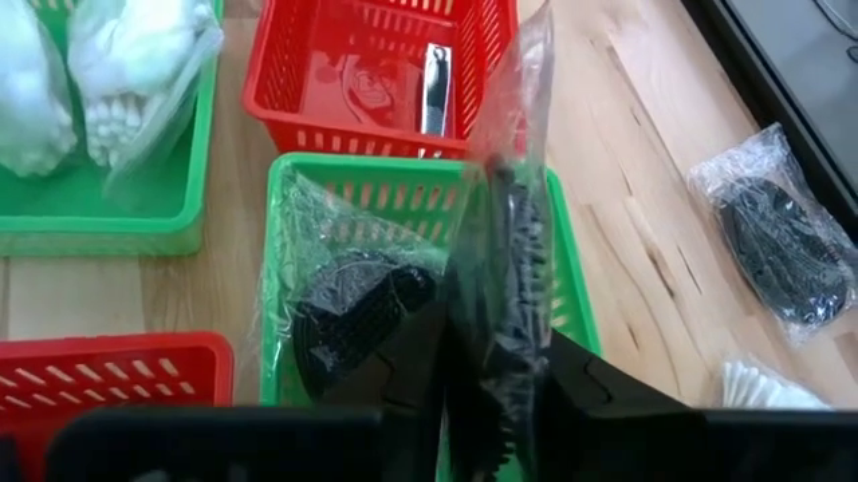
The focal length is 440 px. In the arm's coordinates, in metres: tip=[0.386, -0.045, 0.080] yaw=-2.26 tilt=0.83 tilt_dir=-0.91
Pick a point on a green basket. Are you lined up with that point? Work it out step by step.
Green basket: at (60, 221)
Spot straight below the gripper: (471, 316)
Error right in the image: about -0.115 m
Error up in the image: about 0.030 m
Image right, in the arm's axes = (cos(yaw), sin(yaw)) = (cos(-2.26), sin(-2.26)) = (-0.636, -0.772)
Image up, in the arm's axes = (-sin(yaw), cos(yaw)) = (0.772, -0.636)
Move = error right * image right + error up * image up = -0.115 * (-0.636, -0.772) + 0.030 * (0.772, -0.636) = (0.096, 0.070) m
Goal = tip + move = (0.386, -0.045) + (0.096, 0.070) = (0.482, 0.025) m
Length of the move = sqrt(0.096^2 + 0.070^2) = 0.119 m
Lined up (within 0.02 m)? 0.119 >= 0.02, so no
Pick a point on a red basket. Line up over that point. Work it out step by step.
Red basket: at (338, 55)
Spot straight below the gripper: (471, 316)
Error right in the image: about -0.045 m
Error up in the image: about 0.174 m
Image right, in the arm's axes = (cos(yaw), sin(yaw)) = (cos(-2.26), sin(-2.26)) = (-0.636, -0.772)
Image up, in the arm's axes = (-sin(yaw), cos(yaw)) = (0.772, -0.636)
Move = error right * image right + error up * image up = -0.045 * (-0.636, -0.772) + 0.174 * (0.772, -0.636) = (0.163, -0.076) m
Goal = tip + move = (0.386, -0.045) + (0.163, -0.076) = (0.549, -0.121) m
Length of the move = sqrt(0.163^2 + (-0.076)^2) = 0.180 m
Lined up to begin with (within 0.02 m)? 0.180 >= 0.02, so no
